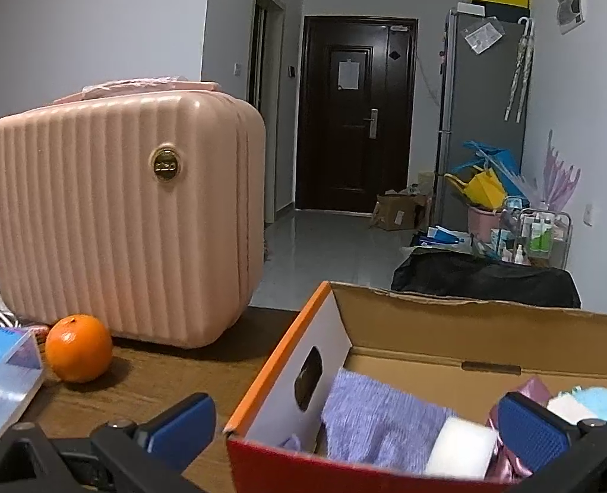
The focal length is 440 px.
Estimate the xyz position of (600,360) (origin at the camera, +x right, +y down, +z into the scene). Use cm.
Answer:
(28.4, 10.6, 34.8)

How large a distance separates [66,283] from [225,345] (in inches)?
6.98

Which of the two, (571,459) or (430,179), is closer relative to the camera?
(571,459)

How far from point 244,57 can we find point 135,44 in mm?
877

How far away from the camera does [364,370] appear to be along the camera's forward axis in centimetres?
38.3

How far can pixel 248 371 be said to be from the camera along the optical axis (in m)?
0.384

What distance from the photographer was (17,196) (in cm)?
38.9

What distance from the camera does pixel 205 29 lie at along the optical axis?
243.0 centimetres

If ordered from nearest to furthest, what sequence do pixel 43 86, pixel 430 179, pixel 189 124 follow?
pixel 189 124, pixel 43 86, pixel 430 179

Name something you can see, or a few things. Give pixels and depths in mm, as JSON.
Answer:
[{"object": "white sponge", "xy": [463, 447], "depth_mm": 200}, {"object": "orange fruit", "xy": [79, 348], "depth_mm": 335}, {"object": "lilac knitted cloth", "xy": [379, 425], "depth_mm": 240}, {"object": "orange cardboard box", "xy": [272, 367], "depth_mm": 255}, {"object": "pink ribbed case", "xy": [123, 223], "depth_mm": 372}, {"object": "brown desk", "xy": [153, 384], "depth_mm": 356}]

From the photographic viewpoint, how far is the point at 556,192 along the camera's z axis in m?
1.907

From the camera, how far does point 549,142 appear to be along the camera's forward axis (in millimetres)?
2078

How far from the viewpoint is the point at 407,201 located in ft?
13.325

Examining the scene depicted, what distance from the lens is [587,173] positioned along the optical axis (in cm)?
155.9

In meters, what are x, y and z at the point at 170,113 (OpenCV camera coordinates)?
(-0.109, -0.108, 0.338)

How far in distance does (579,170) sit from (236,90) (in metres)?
2.342

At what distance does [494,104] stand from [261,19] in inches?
83.04

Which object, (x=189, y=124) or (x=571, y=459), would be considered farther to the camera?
(x=189, y=124)
